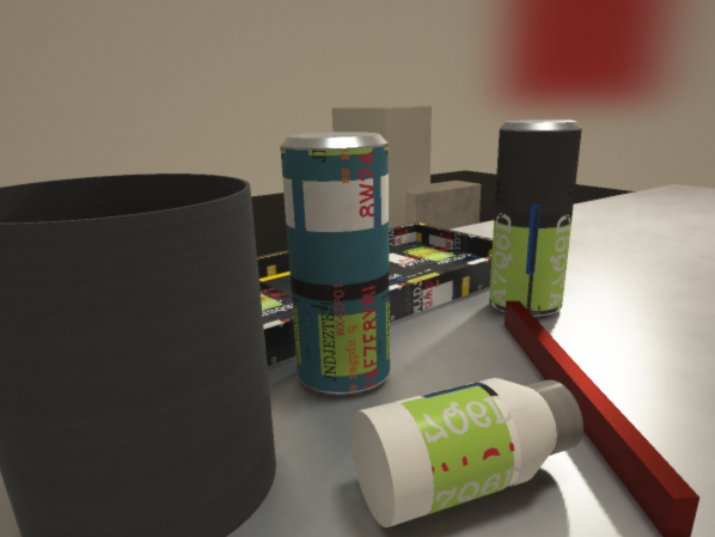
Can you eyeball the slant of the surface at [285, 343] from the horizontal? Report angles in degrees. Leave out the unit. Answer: 90
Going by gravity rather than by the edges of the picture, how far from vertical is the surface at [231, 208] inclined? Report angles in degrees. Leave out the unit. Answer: 0
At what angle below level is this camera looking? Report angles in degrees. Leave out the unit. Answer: 17
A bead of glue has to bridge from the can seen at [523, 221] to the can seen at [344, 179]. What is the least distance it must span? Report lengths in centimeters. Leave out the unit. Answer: 11
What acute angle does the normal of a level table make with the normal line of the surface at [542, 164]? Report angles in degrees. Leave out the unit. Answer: 90
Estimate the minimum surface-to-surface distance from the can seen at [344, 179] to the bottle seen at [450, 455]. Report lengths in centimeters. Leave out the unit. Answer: 6
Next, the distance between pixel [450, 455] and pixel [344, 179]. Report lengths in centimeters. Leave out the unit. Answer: 13
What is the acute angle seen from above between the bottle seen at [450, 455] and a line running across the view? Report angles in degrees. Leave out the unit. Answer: 21
